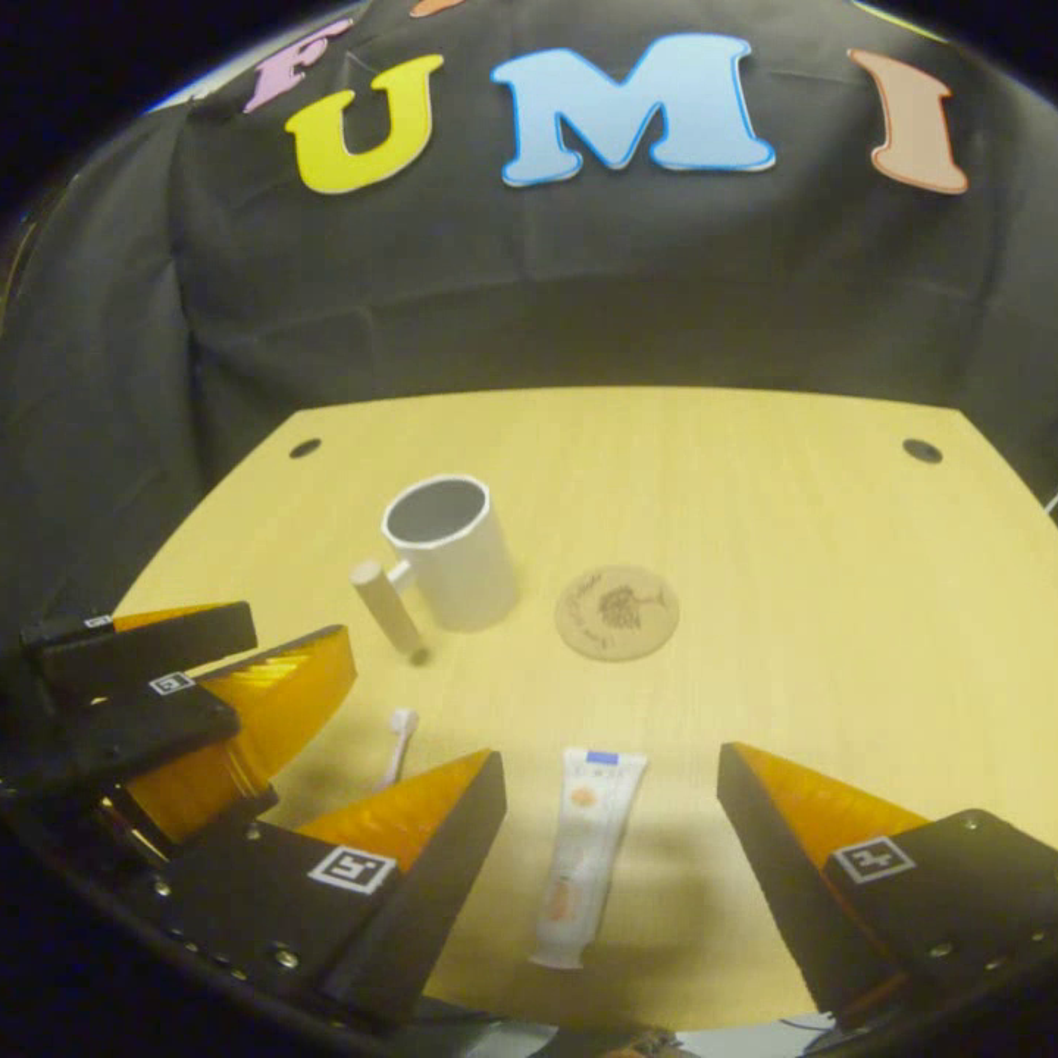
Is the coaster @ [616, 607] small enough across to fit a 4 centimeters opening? No.
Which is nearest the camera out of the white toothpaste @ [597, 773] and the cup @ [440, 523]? Comparing how far the white toothpaste @ [597, 773] and the cup @ [440, 523] are from the camera, the nearer is the white toothpaste.
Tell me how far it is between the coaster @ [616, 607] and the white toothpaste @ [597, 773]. The coaster @ [616, 607] and the white toothpaste @ [597, 773] are 14.1 centimeters apart.
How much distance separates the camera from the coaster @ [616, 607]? In camera coordinates, the coaster @ [616, 607] has a depth of 35.2 centimeters.
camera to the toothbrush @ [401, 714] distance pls The toothbrush @ [401, 714] appears at a camera distance of 28.9 centimeters.
